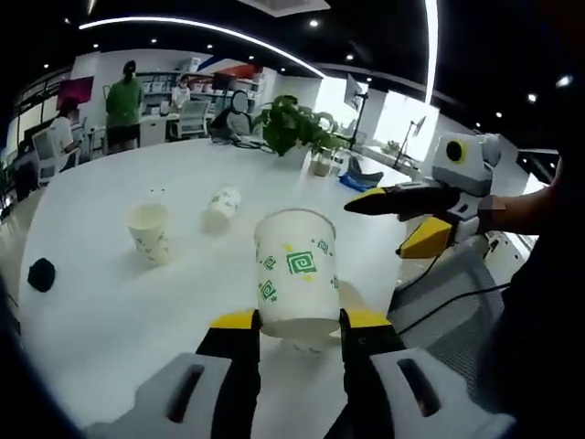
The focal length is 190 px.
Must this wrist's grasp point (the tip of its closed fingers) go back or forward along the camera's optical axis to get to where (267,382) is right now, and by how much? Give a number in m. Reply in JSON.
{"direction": "forward", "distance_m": 0.036}

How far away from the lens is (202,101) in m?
2.286

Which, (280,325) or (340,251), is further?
(340,251)

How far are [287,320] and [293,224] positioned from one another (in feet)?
0.215

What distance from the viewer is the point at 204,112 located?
95.43 inches

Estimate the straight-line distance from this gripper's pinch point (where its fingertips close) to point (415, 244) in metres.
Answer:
0.098

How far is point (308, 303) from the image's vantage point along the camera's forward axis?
99mm

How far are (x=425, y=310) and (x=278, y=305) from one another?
11.03 inches

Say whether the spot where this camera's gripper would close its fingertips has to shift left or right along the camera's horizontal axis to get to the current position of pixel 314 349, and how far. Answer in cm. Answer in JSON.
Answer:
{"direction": "right", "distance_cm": 2.6}

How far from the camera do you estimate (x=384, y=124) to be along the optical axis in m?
4.649

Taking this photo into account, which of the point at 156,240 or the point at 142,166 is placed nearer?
the point at 156,240

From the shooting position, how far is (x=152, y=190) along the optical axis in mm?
426

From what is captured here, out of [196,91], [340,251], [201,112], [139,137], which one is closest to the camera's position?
[340,251]

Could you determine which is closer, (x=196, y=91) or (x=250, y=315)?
(x=250, y=315)

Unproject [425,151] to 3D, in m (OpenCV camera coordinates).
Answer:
(3.526, -1.866, 4.196)

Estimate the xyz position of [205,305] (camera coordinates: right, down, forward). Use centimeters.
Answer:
(-12.6, 11.9, 22.6)

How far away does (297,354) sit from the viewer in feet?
0.659

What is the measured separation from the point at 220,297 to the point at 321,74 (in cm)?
668.0

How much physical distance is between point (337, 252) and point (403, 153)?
9.905ft

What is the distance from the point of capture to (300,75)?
5309 millimetres

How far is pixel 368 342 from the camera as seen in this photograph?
66mm

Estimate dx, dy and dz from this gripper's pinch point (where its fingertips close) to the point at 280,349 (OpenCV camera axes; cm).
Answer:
(-1.8, 11.2, 7.8)

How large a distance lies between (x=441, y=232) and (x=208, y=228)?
1.253 feet

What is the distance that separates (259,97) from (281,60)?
150.3 centimetres

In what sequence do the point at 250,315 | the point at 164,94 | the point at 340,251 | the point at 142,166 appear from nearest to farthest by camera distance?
the point at 250,315 < the point at 340,251 < the point at 142,166 < the point at 164,94

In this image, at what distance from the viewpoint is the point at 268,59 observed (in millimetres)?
4591

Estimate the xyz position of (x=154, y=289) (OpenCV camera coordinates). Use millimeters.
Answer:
(-209, 103, 215)
